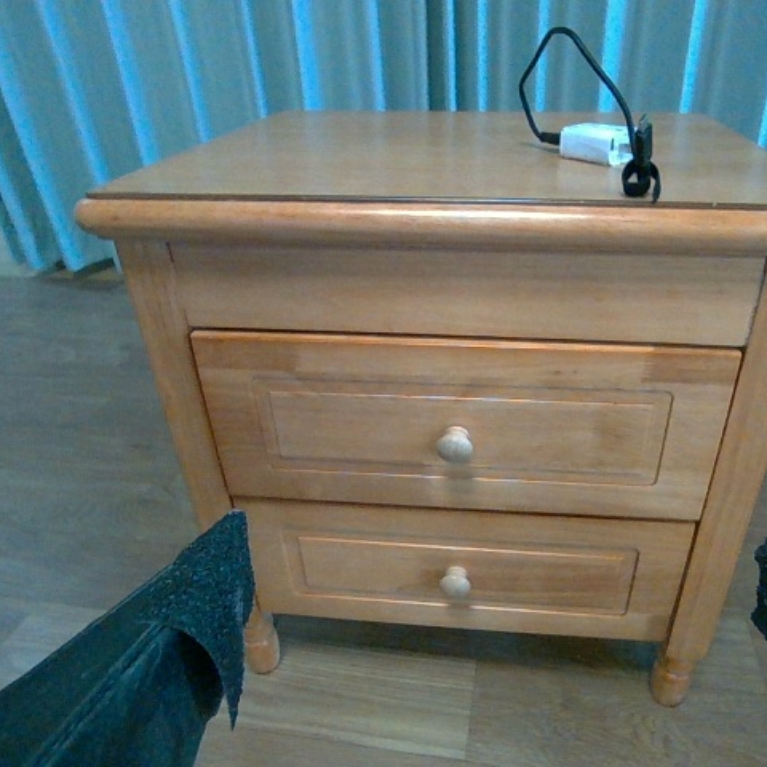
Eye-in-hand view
Which is in closer range of the fingertips, the round knob at pixel column 454, row 446 or the white charger plug at pixel column 595, row 144?
the round knob
